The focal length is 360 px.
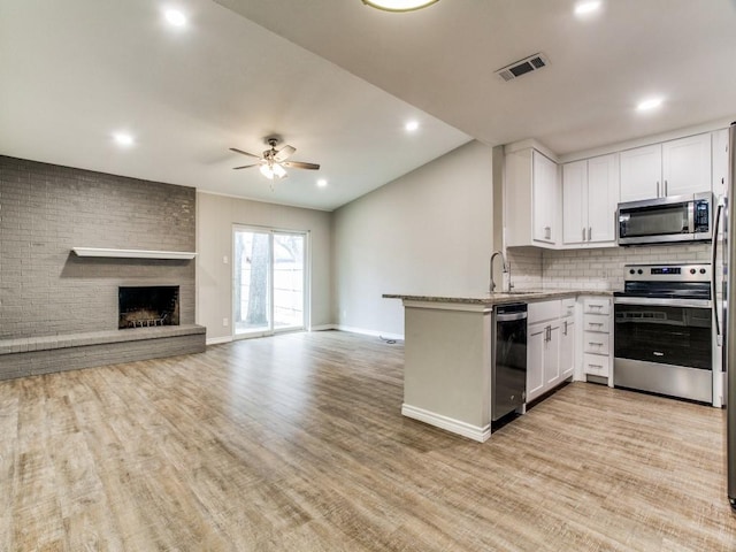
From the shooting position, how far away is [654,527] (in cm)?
167

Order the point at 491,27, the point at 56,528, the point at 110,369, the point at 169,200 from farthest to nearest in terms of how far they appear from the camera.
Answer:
the point at 169,200, the point at 110,369, the point at 491,27, the point at 56,528

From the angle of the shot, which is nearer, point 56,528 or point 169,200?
point 56,528

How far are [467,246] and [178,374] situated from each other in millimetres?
4232

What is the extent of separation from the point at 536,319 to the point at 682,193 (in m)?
1.99

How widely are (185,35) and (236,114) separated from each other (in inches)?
44.2

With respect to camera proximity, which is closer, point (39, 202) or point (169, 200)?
point (39, 202)

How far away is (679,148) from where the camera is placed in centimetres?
354

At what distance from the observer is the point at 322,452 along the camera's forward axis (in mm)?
2373

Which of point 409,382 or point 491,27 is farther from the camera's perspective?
point 409,382

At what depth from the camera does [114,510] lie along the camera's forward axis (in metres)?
1.80

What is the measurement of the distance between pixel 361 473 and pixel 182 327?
14.7 ft

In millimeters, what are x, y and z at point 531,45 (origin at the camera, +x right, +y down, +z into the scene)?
(1021, -1437, 2270)

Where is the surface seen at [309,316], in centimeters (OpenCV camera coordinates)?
(-122, 86, 767)

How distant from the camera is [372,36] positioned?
2172 millimetres

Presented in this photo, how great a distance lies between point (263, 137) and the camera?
4.40m

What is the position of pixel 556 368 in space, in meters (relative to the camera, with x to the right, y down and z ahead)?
(1.83, 0.90, 3.55)

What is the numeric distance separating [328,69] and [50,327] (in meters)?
4.86

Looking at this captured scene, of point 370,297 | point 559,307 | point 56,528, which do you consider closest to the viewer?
point 56,528

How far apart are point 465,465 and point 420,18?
2.60 metres

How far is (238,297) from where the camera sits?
666cm

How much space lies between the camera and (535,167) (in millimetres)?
3879

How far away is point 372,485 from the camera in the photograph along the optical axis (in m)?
1.99
